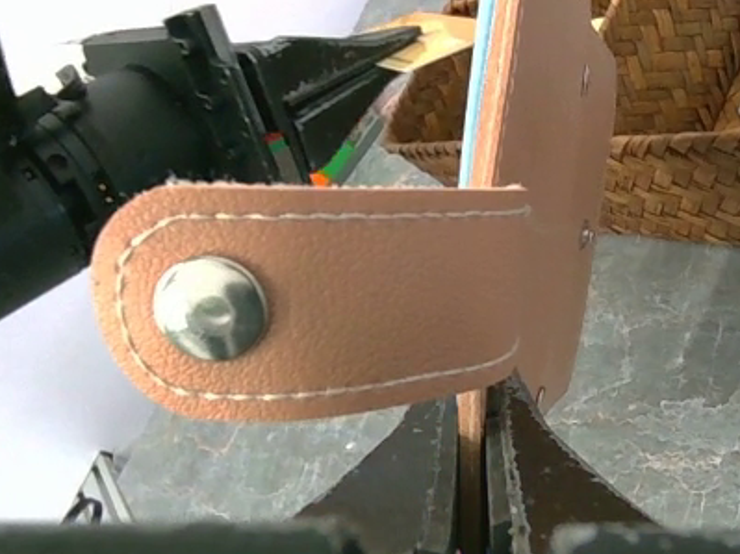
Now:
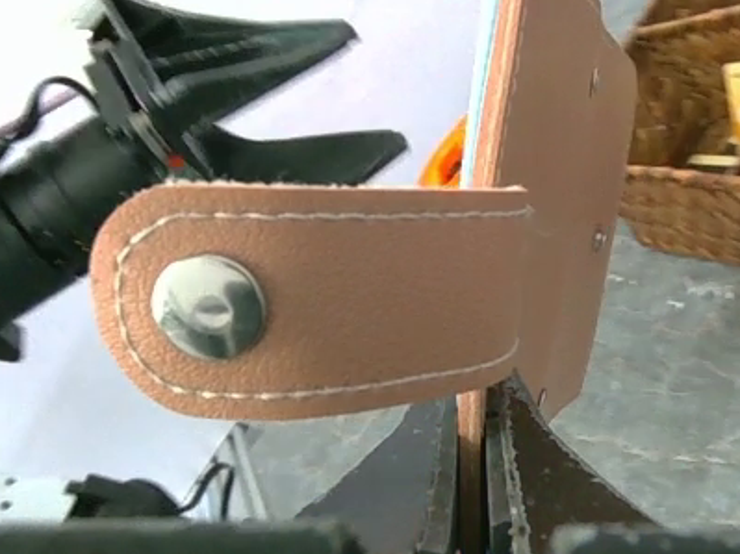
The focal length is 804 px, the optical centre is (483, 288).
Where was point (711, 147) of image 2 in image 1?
hidden
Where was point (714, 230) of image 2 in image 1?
hidden
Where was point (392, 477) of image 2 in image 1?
on the gripper
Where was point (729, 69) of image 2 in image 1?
hidden
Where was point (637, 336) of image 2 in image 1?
hidden
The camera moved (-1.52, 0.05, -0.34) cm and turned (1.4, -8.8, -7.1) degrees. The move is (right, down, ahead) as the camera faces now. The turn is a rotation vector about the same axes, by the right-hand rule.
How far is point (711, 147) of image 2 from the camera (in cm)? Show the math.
In image 1: hidden, so can't triangulate
Depth ≈ 46.3 cm
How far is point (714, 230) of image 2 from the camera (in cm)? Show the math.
In image 1: hidden, so can't triangulate
Depth ≈ 36.5 cm
